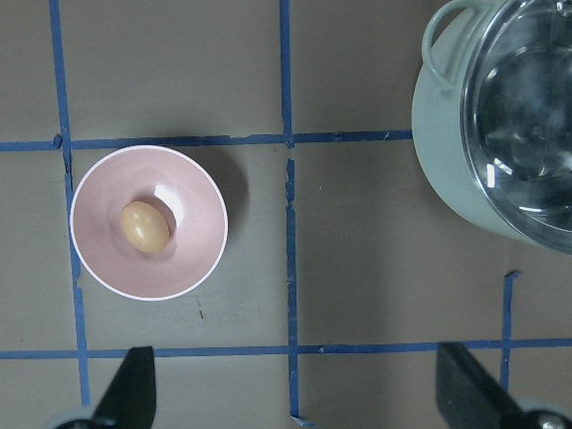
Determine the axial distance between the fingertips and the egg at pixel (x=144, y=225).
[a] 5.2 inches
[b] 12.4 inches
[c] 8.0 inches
[b] 12.4 inches
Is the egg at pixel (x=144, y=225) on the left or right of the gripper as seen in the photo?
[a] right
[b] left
[b] left
